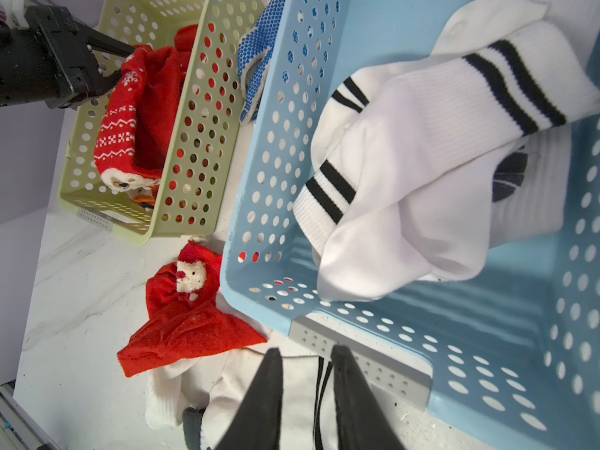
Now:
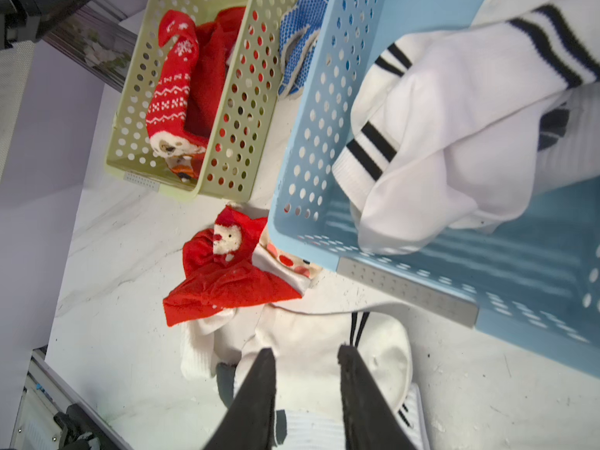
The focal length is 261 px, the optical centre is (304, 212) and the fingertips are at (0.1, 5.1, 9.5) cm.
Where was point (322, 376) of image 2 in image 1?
[288, 427]
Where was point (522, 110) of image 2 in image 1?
[478, 158]
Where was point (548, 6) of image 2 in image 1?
[504, 42]
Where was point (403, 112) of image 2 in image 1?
[357, 157]
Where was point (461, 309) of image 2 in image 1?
[412, 390]
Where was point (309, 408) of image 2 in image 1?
out of view
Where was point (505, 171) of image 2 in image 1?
[461, 226]
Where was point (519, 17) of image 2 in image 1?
[476, 53]
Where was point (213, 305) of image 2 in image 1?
[171, 357]
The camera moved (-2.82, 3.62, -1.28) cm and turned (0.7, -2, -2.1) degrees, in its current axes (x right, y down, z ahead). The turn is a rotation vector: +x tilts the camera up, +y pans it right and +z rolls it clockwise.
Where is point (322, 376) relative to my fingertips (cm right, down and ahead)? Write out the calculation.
Match in image 1: (288, 427)
Lens distortion: small
Without the rotation = (288, 427) rotated by (-0.7, 2, 2.1) degrees = (289, 431)
Shift in y = 431 − 376 = 55 px
Pixels from centre = 431 − 212 = 219 px
Depth = (focal length × move down − pixels from centre × move ahead) / shift = (261 × 3.62 − 219 × (-1.28)) / 55 = (944.82 − (-280.32)) / 55 = 1225.14 / 55 = 22.3 cm
Right of the camera ≈ 1.6 cm
Down from the camera ≈ 13.1 cm
From the fingertips = (right, down, depth) − fingertips = (1.6, 13.1, 22.3) − (0.1, 5.1, 9.5) = (1.5, 8.0, 12.8) cm
Between the fingers? no
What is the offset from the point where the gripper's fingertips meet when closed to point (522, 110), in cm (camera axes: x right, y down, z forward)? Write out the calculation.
Match in image 1: (478, 158)
Lens distortion: small
Without the rotation = (478, 158) rotated by (-0.7, 2, 2.1) degrees = (493, 167)
Shift in y = 167 − 110 = 57 px
Pixels from centre = 167 − 212 = -45 px
Depth = (focal length × move down − pixels from centre × move ahead) / shift = (261 × 3.62 − (-45) × (-1.28)) / 57 = (944.82 − 57.6) / 57 = 887.22 / 57 = 15.6 cm
Right of the camera ≈ 13.1 cm
Down from the camera ≈ -5.7 cm
From the fingertips = (right, down, depth) − fingertips = (13.1, -5.7, 15.6) − (0.1, 5.1, 9.5) = (13.0, -10.8, 6.1) cm
Between the fingers? no
